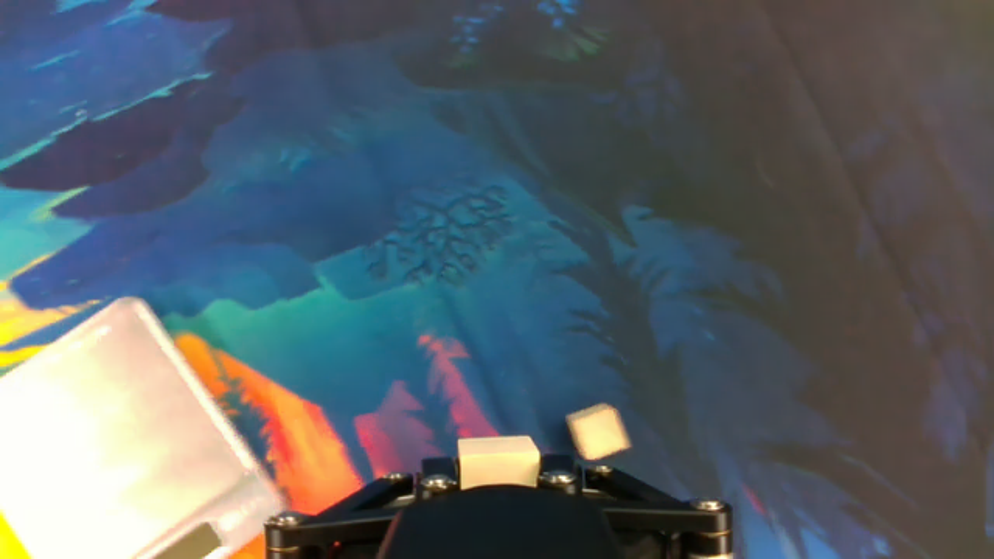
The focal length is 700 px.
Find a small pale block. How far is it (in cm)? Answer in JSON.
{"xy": [595, 424], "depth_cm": 33.4}
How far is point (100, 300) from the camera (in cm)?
34.3
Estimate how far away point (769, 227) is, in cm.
36.3
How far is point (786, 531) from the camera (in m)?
0.355
